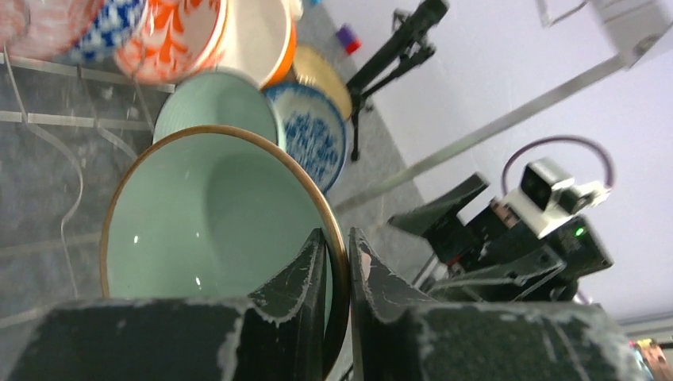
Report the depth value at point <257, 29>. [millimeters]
338 mm, roughly.

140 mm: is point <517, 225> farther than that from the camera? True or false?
True

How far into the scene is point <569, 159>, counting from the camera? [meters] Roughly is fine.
0.67 m from the camera.

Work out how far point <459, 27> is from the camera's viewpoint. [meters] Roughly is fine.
I'd estimate 0.72 m.

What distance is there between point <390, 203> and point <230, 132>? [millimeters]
Best guess: 541 mm.

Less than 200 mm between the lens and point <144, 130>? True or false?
False

